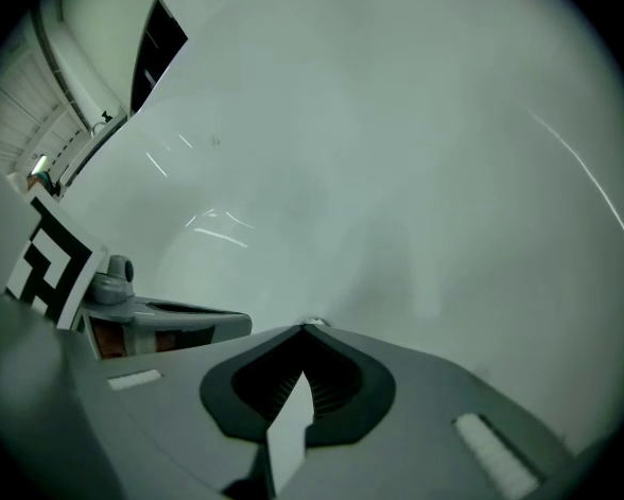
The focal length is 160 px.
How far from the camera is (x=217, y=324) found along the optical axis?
103 millimetres

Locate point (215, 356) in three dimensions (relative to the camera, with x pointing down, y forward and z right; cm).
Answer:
(4.8, 5.8, -4.3)

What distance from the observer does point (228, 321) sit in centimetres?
11.4

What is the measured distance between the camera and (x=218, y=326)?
0.104 m

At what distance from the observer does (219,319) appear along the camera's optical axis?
0.107m

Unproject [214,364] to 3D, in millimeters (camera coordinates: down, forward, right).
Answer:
(48, 53, -41)

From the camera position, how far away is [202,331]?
9.1cm

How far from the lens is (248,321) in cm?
13.9

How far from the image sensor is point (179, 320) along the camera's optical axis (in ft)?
0.260

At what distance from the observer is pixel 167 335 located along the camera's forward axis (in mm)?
71
